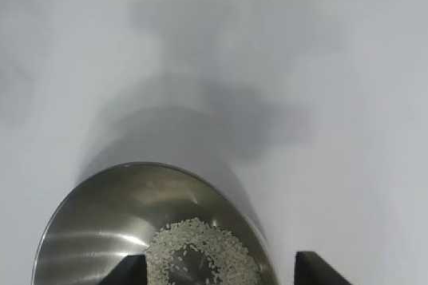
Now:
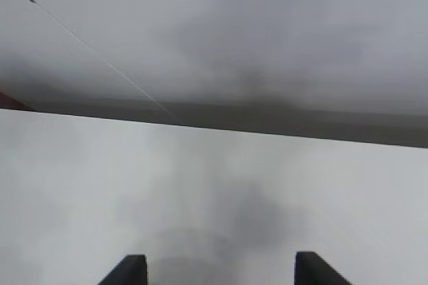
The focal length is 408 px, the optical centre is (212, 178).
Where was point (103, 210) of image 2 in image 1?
[79, 54]
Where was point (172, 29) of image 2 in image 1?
out of view
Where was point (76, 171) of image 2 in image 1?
[44, 9]
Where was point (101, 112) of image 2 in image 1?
out of view
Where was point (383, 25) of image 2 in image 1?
out of view
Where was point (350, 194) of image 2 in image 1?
[358, 30]
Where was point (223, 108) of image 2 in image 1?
out of view
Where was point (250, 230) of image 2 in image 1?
[242, 74]
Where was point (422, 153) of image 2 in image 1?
out of view
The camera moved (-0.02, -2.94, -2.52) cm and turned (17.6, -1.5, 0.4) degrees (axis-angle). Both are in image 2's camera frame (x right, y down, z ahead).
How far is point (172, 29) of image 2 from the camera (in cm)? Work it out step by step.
Same point in image 1: out of view, so can't triangulate
Depth by eye ~ 45.1 cm
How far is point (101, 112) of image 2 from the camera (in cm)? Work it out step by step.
Same point in image 1: out of view, so can't triangulate
Depth by eye ~ 80.8 cm
